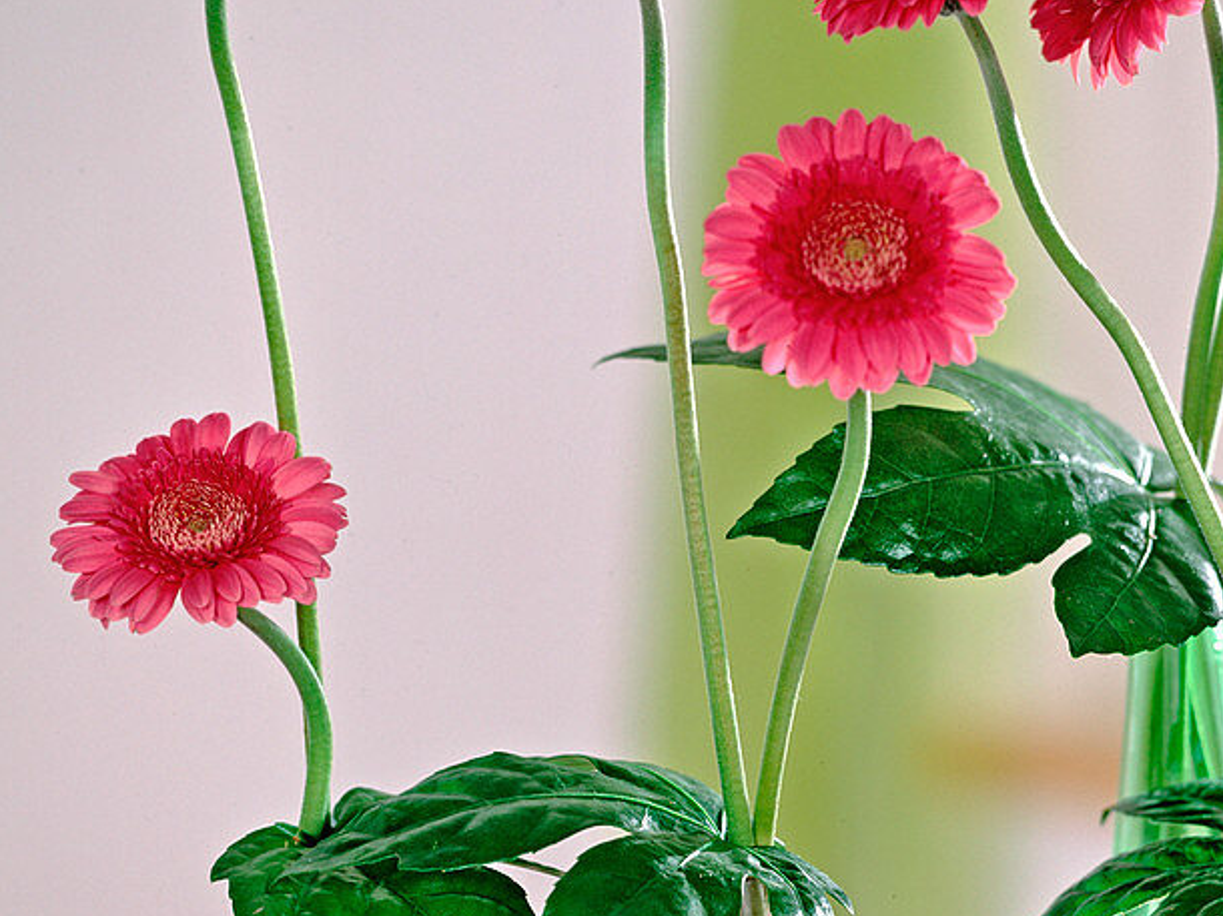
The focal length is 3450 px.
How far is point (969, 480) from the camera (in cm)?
97.2
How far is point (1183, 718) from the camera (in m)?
1.05
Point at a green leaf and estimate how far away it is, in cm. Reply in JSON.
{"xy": [1015, 508], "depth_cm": 96.9}
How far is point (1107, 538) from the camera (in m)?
0.98
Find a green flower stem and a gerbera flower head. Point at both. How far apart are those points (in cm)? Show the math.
Green flower stem: at (686, 401), depth ≈ 95.6 cm
Gerbera flower head: at (855, 255), depth ≈ 88.5 cm
Offset in the image plane ≈ 5.6 cm
Depth offset = 95.6 - 88.5 = 7.1 cm
Straight-line distance = sqrt(offset in the image plane^2 + depth offset^2) = sqrt(5.6^2 + 7.1^2) = 9.0 cm
